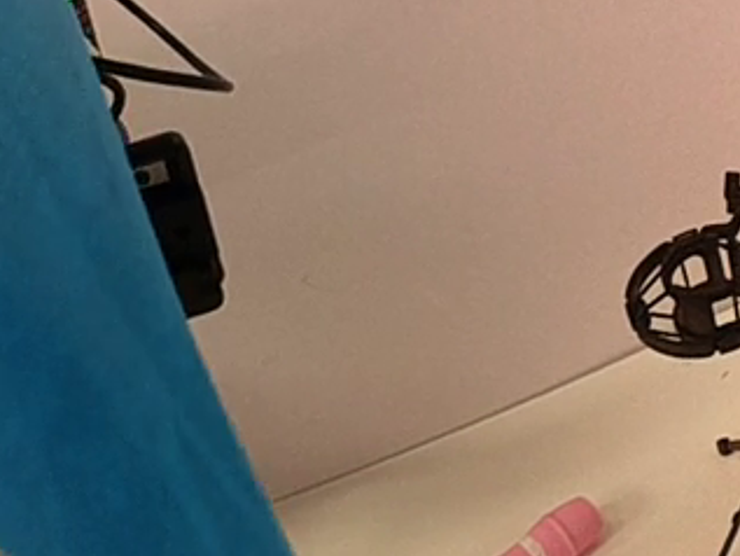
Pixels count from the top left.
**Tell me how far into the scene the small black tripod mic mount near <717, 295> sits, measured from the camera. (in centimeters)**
41.4

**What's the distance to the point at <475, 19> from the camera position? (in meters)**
0.663

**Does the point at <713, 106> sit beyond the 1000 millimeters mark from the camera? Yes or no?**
no

